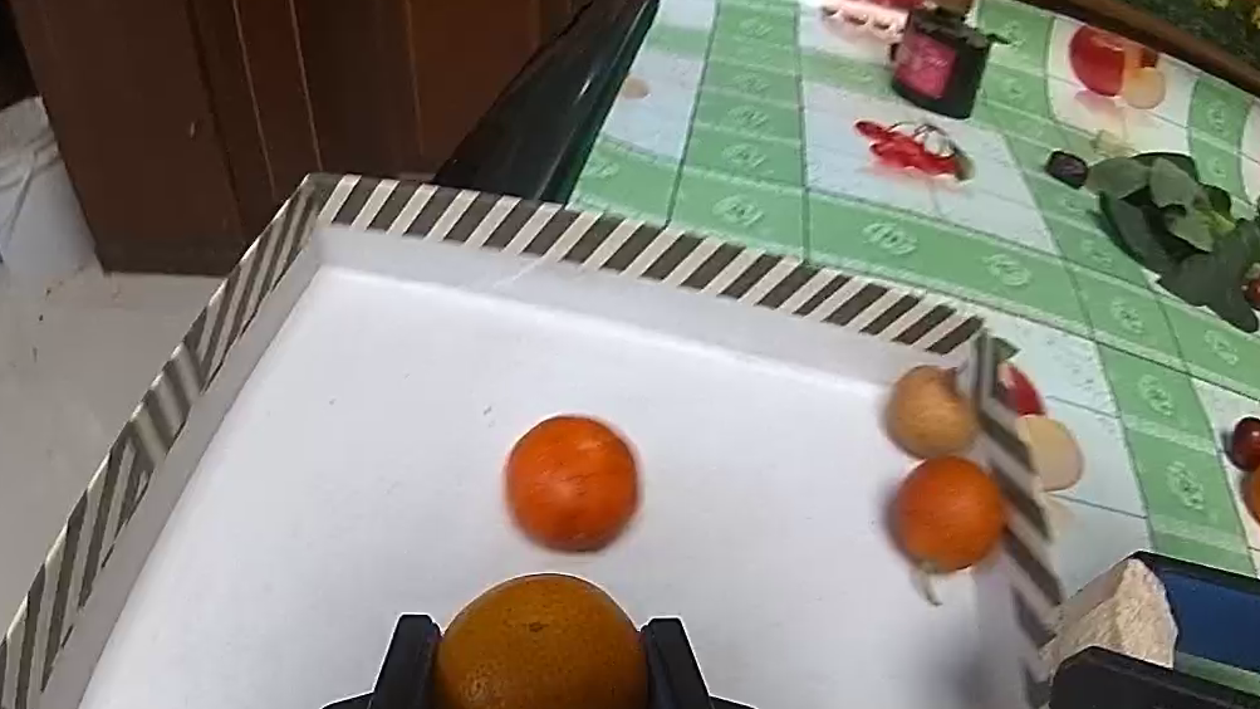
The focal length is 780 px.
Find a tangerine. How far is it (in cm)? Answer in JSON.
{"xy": [574, 480], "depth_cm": 17.7}
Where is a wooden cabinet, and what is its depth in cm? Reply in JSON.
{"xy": [320, 40], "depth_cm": 119.3}
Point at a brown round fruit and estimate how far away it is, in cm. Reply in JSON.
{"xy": [930, 405], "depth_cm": 20.8}
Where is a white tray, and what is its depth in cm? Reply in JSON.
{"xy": [446, 229], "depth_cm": 23.3}
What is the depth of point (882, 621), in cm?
18.4
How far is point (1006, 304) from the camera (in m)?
0.278
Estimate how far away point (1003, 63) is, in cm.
43.6
